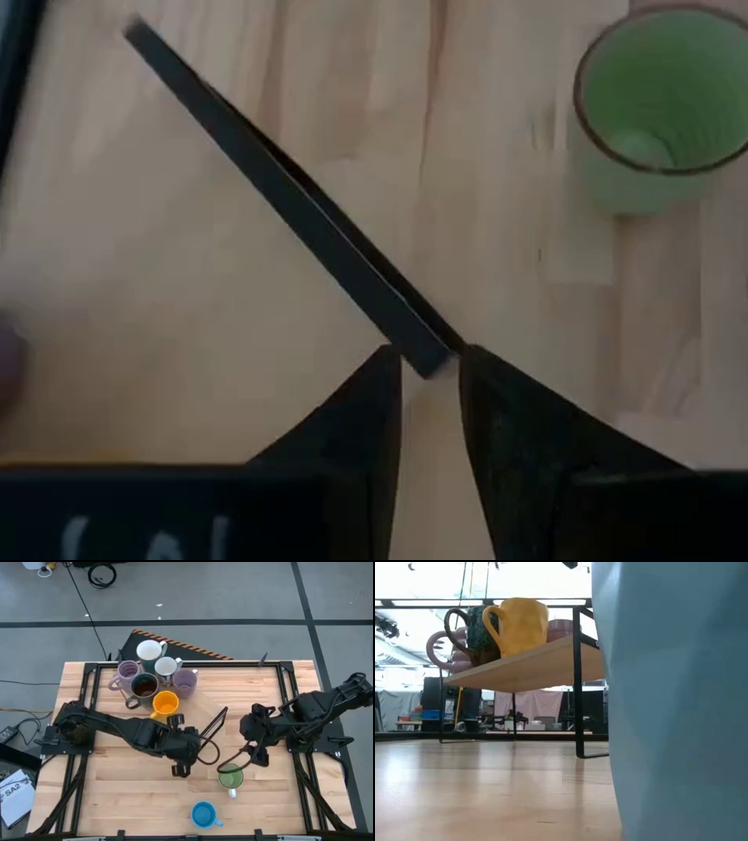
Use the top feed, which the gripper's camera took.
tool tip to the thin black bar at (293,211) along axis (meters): 0.09
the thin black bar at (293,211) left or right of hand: left
